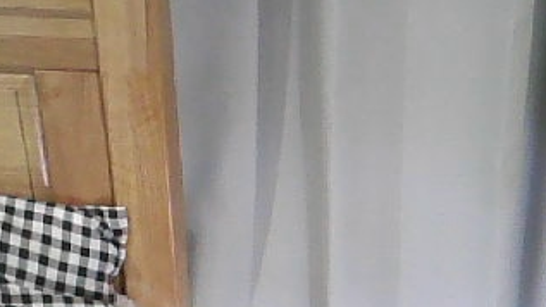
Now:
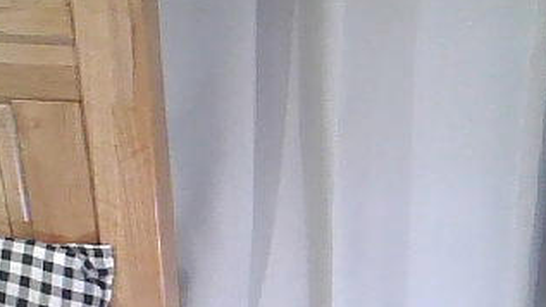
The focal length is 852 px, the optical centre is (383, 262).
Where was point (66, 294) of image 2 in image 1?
[84, 251]
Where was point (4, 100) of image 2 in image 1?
[27, 71]
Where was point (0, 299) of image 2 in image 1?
[24, 255]
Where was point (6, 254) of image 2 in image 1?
[28, 214]
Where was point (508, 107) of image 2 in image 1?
[494, 80]
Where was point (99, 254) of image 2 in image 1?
[113, 215]
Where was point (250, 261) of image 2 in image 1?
[253, 226]
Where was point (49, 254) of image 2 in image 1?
[67, 215]
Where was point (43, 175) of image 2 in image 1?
[63, 141]
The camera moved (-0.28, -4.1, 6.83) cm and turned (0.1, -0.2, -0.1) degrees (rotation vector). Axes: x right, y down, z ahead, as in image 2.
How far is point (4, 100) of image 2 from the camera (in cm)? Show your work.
Same point in image 1: (27, 71)
Lens distortion: small
With the camera's turn undone = (27, 71) rotated by (-0.1, 0.2, 0.1) degrees = (31, 72)
Disparity in y = 72 - 100 = -28 px
Pixels from centre = 72 - 262 = -190 px
Depth = (focal length * move down - pixels from centre * move ahead) / disparity = (852 * (-4.1) - (-190) * 6.83) / (-28) = (-3493.2 - (-1297.7)) / (-28) = -2195.5 / (-28) = 78.4 cm
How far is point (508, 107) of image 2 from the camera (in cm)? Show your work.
Same point in image 1: (494, 80)
Lens distortion: small
With the camera's turn undone = (494, 80) rotated by (-0.1, 0.2, 0.1) degrees = (497, 82)
Disparity in y = 82 - 107 = -25 px
Pixels from centre = 82 - 262 = -180 px
Depth = (focal length * move down - pixels from centre * move ahead) / disparity = (852 * (-4.1) - (-180) * 6.83) / (-25) = (-3493.2 - (-1229.4)) / (-25) = -2263.8 / (-25) = 90.6 cm
